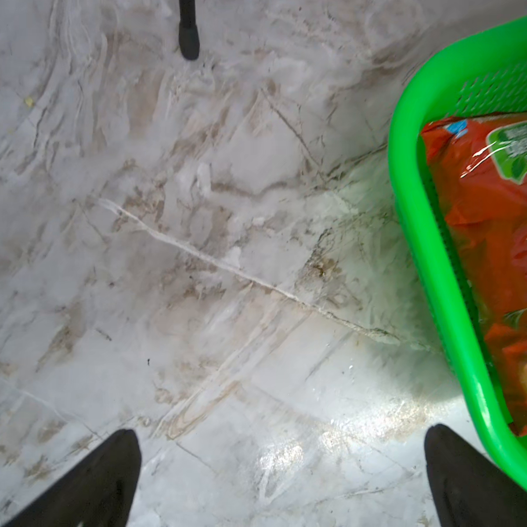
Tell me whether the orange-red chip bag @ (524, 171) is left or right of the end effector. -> Easy: right.
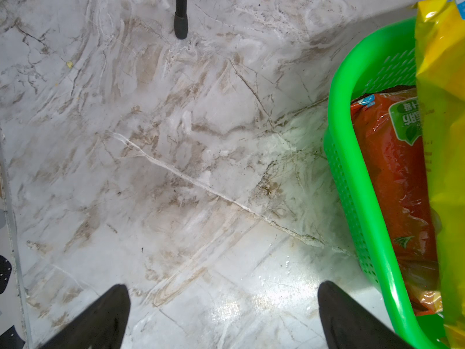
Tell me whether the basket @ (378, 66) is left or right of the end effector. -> Easy: right.
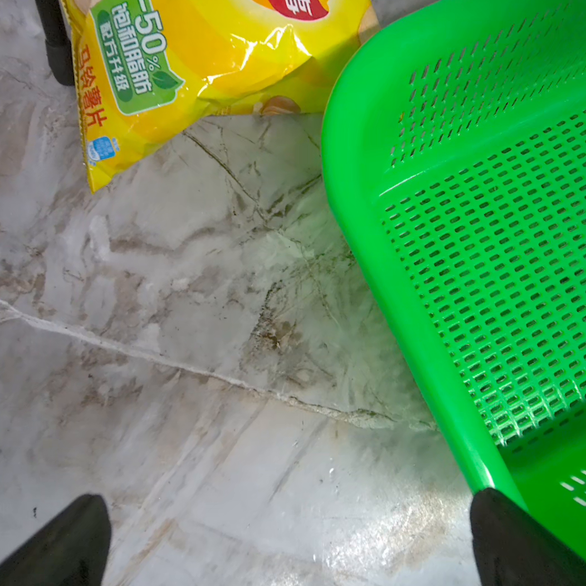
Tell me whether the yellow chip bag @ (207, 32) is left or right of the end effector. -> Easy: left.
